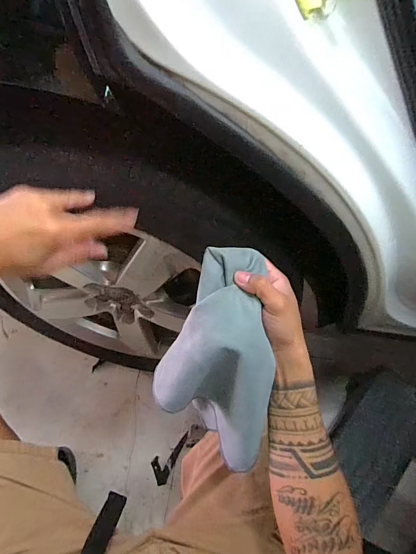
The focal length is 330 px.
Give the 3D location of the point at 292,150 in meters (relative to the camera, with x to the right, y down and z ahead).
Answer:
(0.081, -0.120, 0.313)

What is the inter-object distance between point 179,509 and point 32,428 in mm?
533

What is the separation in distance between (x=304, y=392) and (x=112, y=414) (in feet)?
2.328

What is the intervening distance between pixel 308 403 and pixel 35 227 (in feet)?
1.039

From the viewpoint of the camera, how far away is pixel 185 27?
26.7 cm

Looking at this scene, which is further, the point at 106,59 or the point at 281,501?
the point at 281,501

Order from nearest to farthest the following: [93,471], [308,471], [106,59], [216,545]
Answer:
[106,59] < [308,471] < [216,545] < [93,471]

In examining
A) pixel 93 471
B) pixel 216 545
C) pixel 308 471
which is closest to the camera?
pixel 308 471

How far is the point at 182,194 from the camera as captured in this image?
46.1cm

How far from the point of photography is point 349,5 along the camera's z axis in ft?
1.066

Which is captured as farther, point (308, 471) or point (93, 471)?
point (93, 471)

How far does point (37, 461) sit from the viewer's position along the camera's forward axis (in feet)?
1.615

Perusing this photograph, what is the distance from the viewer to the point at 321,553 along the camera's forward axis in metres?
0.327

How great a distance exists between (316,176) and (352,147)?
0.189 feet

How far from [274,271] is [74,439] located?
776 mm

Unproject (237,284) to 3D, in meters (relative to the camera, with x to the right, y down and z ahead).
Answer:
(0.031, 0.008, 0.349)

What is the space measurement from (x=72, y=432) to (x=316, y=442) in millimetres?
744

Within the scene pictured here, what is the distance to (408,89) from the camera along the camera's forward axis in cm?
37.8

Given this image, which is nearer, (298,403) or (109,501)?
(298,403)

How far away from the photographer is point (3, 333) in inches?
41.82

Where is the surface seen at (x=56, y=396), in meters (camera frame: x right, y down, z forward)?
(-0.434, 0.343, 0.943)

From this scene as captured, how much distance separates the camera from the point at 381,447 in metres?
0.651

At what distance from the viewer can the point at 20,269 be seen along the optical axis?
28.23 inches
